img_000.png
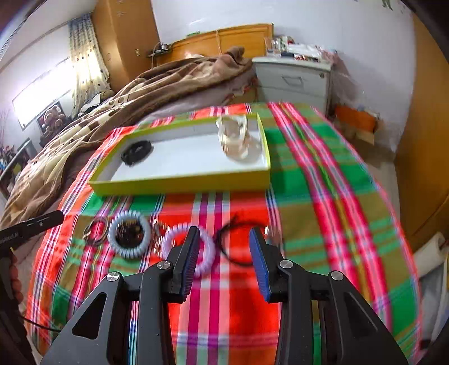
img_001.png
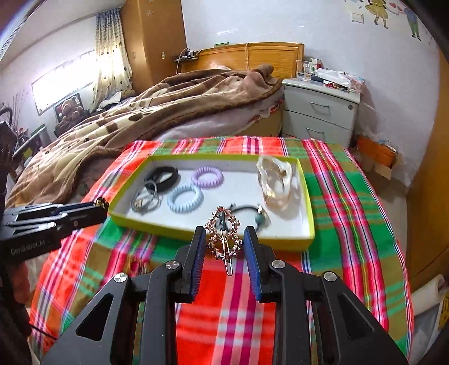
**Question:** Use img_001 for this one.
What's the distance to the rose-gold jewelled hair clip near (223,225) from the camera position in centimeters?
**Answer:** Somewhere near 13.0 cm.

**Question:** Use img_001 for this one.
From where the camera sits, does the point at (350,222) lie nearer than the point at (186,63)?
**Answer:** Yes.

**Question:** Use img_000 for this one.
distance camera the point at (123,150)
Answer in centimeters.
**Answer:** 31.1 cm.

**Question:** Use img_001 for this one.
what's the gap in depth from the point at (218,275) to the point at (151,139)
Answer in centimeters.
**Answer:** Estimated 35.9 cm.

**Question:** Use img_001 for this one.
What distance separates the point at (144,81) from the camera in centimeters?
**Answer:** Around 165.7 cm.

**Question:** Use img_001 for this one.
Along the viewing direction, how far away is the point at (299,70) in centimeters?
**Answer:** 69.4 cm, roughly.

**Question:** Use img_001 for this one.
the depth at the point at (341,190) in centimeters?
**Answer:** It's about 24.0 cm away.

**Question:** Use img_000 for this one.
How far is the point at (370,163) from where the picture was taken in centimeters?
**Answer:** Estimated at 84.8 cm.

